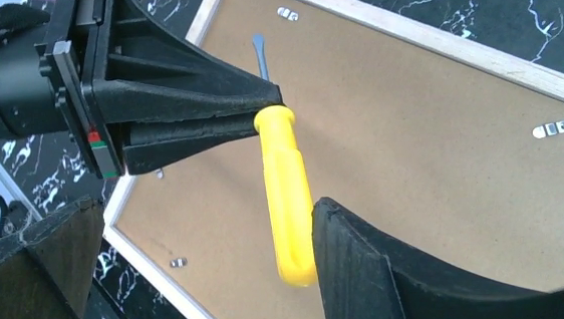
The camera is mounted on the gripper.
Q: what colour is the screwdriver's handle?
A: the handle is bright yellow.
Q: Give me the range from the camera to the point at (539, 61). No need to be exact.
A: Roughly 34 centimeters.
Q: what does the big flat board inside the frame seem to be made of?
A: fibreboard or thick cardboard
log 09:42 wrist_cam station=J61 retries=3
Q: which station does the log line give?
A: station J61
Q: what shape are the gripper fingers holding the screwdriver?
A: they're long and taper to a narrow tip.
